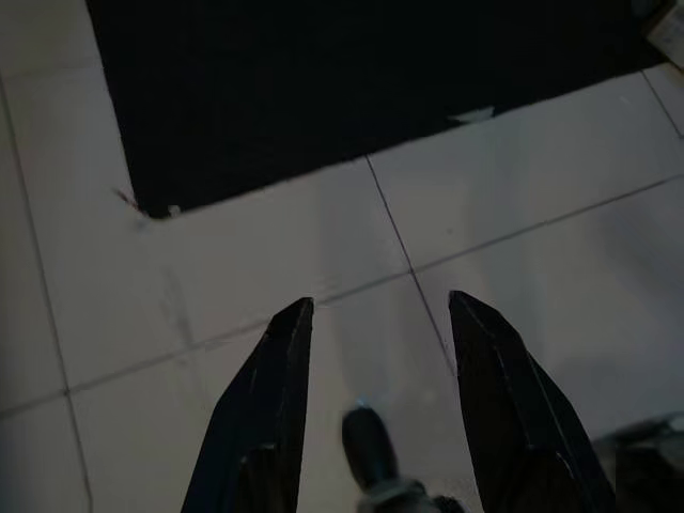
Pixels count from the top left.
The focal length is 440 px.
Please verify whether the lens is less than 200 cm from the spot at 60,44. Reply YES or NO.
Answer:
YES
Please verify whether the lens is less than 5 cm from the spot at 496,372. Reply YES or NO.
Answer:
NO
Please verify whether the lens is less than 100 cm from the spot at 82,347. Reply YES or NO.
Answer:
YES
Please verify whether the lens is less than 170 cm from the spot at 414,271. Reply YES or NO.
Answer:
YES
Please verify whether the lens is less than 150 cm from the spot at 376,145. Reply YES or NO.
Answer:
YES
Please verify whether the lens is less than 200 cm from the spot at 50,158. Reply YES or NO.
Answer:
YES
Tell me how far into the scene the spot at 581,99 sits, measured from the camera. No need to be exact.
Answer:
83 cm
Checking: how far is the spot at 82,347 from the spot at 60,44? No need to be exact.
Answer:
58 cm
